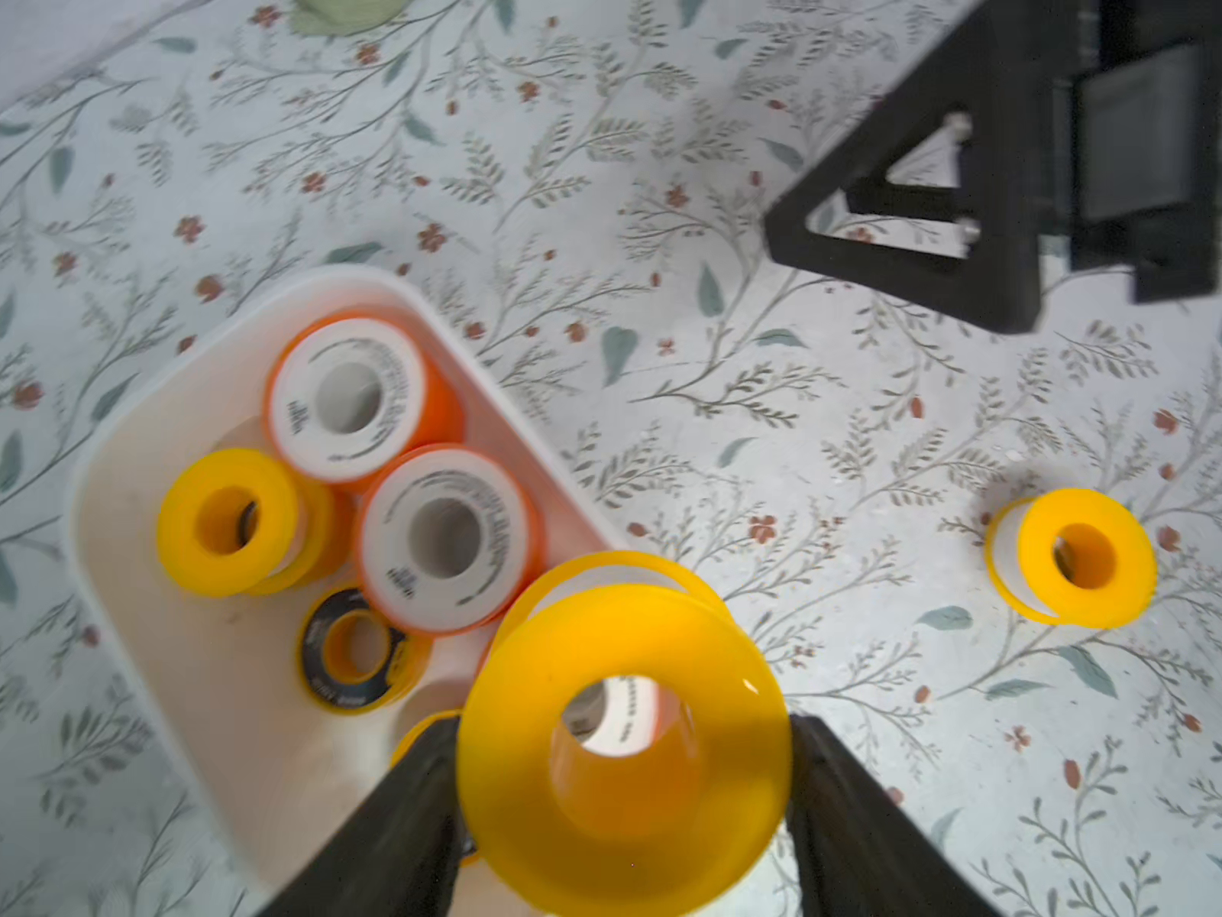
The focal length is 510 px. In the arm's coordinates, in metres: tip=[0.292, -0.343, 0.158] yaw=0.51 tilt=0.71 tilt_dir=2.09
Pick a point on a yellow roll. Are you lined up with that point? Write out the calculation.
Yellow roll: pixel (1068, 549)
Going straight down, the gripper lands at: (640, 736)
Error right in the image ≈ 0.204 m
Error up in the image ≈ 0.044 m
Image right, in the arm's axes = (cos(yaw), sin(yaw)) = (cos(0.51), sin(0.51)) = (0.873, 0.488)
Image up, in the arm's axes = (-sin(yaw), cos(yaw)) = (-0.488, 0.873)
Move = error right × image right + error up × image up = 0.204 × (0.873, 0.488) + 0.044 × (-0.488, 0.873) = (0.157, 0.138) m
Target = tip + move = (0.292, -0.343) + (0.157, 0.138) = (0.449, -0.205) m
Length of the move = √(0.157² + 0.138²) = 0.209 m
Lined up (within 0.02 m)? 0.209 ≥ 0.02, so no
